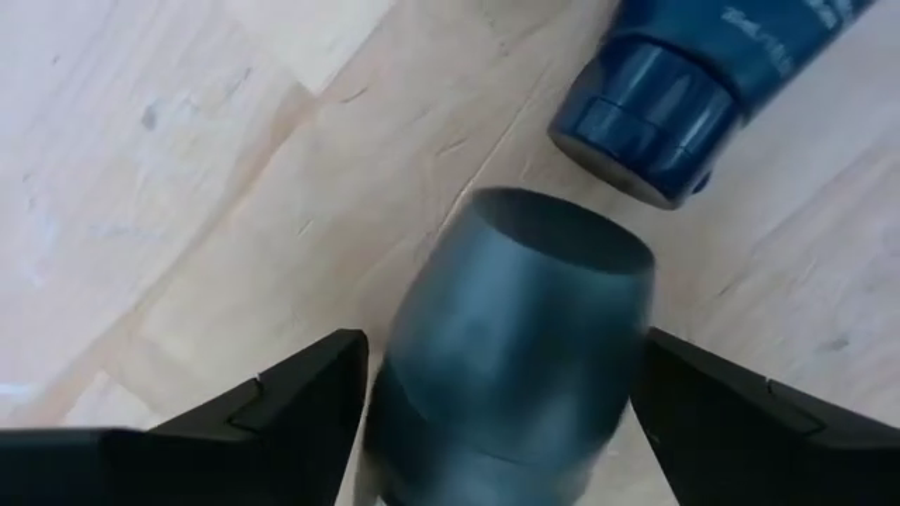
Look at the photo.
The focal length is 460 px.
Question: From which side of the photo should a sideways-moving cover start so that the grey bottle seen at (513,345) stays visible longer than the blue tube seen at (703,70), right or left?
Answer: right

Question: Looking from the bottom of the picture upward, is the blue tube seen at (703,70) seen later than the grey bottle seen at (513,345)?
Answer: yes

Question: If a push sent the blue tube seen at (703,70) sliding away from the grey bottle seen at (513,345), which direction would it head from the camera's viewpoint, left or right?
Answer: right

